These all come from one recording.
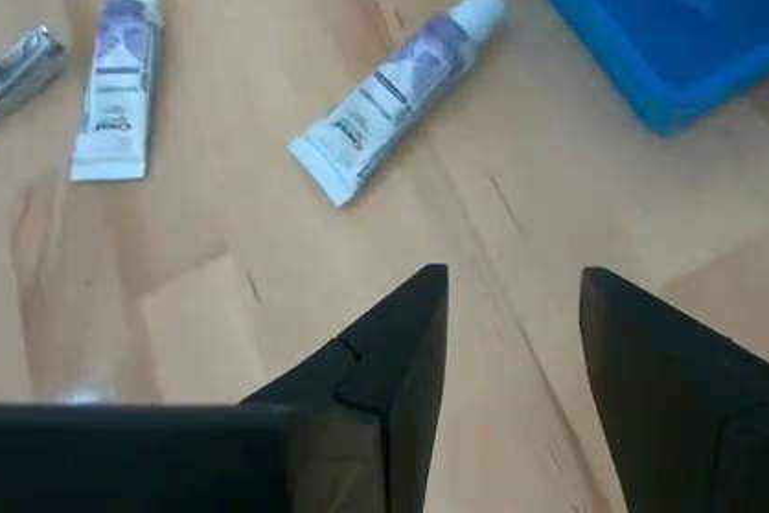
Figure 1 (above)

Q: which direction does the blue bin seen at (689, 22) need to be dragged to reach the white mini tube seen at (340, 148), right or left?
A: left
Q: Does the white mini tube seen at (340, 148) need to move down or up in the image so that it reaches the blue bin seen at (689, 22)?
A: up
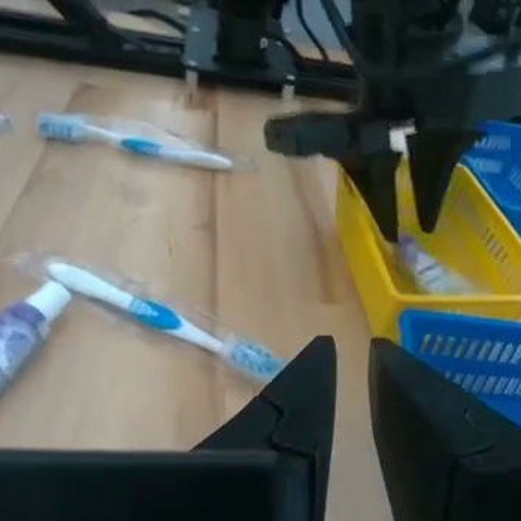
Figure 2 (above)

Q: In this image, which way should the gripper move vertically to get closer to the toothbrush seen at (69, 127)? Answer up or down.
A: up
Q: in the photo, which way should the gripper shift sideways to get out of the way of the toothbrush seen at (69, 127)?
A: right
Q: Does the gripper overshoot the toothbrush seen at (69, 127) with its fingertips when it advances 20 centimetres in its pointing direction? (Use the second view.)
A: nope
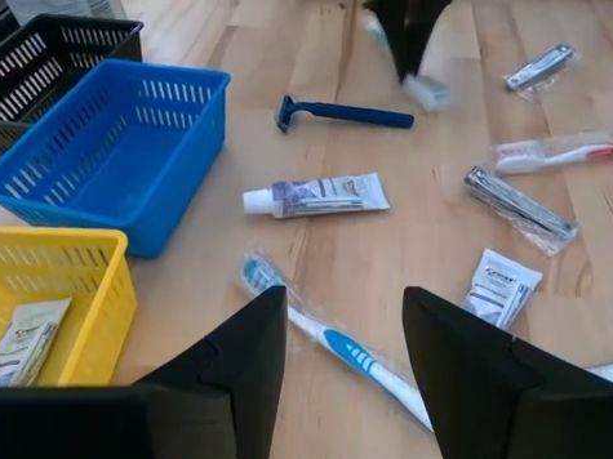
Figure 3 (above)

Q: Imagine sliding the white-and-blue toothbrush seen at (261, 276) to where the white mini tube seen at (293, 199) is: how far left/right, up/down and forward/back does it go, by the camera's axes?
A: 1.8 centimetres to the right, 4.9 centimetres up, 3.7 centimetres forward
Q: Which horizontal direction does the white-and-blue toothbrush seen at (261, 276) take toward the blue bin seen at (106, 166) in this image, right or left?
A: left
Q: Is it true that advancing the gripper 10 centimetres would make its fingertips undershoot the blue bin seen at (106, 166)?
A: yep
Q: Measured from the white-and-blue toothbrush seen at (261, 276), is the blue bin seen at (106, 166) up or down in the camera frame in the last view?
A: up
